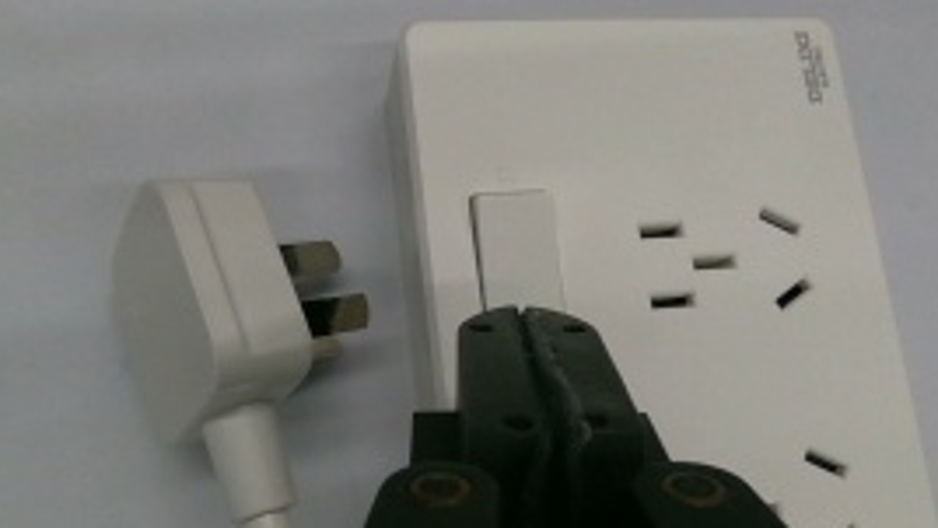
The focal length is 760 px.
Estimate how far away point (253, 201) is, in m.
0.119
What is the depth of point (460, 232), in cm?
12.9
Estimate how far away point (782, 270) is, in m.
0.137
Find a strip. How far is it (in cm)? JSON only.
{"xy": [705, 159], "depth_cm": 13.8}
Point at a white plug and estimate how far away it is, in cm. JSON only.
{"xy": [197, 305], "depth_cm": 10.7}
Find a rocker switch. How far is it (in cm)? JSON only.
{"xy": [512, 250], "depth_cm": 12.9}
